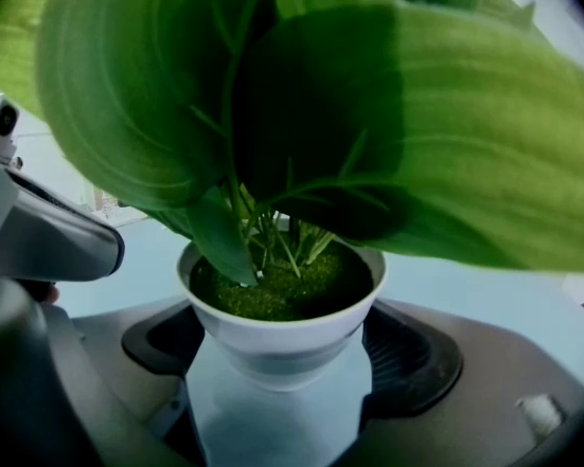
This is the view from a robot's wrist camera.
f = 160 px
1. Which is at less depth: the small white pot at (279,340) or the spot at pixel (414,266)?
The small white pot at (279,340)
2. In this picture, how far from the camera is the spot at pixel (167,286)? In centimeters, please.
17.3 centimeters
3. The spot at pixel (198,236) vs the spot at pixel (326,280), which is nearer the lens?
The spot at pixel (198,236)
4. How far is the spot at pixel (167,286) from the small white pot at (279,340)? In centimeters, please.
19.3 centimeters
5. Is the spot at pixel (142,237) farther from the camera than the spot at pixel (305,265), or is it the other way around?
The spot at pixel (142,237)
6. In this picture, how far from the camera is the spot at pixel (183,305)? In centimeters, please.
8.2 centimeters
7. If you stretched a string from the spot at pixel (183,305) straight to the spot at pixel (326,280), how long would it be? In centimeters, please.
9.3 centimeters
